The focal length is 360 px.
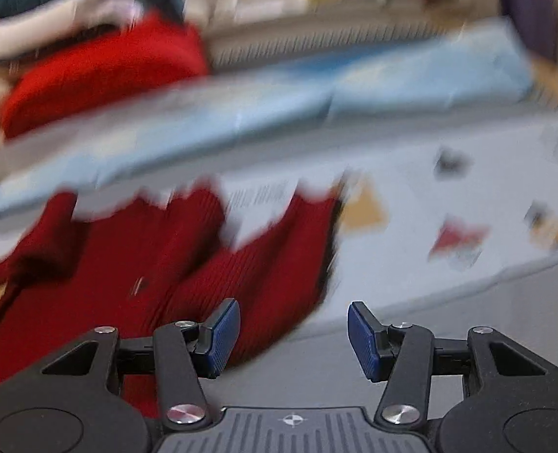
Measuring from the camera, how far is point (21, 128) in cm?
74.8

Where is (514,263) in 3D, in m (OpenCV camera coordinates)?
(0.265, 0.043, 0.350)

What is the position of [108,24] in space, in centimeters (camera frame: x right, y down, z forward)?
(-44.8, -51.9, 76.7)

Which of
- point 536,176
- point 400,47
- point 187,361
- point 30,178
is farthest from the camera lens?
point 400,47

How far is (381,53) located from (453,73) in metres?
0.29

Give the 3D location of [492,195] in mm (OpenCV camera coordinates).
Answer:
(293, -43, 441)

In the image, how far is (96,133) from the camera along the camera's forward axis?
79.6 centimetres

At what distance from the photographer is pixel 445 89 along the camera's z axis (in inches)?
26.47

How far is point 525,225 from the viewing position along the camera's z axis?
386mm

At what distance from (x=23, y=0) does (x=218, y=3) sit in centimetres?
70.1

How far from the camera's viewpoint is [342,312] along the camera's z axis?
1.184 feet

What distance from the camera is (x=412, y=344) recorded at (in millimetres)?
84

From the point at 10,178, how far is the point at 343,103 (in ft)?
2.76

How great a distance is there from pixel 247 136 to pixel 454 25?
1.03 m

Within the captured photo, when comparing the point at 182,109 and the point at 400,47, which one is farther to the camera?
the point at 400,47

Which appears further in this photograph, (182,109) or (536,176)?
(182,109)

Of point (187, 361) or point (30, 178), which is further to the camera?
point (30, 178)

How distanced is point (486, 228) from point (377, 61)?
0.58 m

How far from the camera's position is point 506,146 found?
52.3 centimetres

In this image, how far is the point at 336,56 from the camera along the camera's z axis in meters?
0.98

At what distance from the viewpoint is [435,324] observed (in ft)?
1.06

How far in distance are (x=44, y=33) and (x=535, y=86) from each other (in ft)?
4.01

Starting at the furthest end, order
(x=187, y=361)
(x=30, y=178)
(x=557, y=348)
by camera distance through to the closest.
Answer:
(x=30, y=178)
(x=557, y=348)
(x=187, y=361)
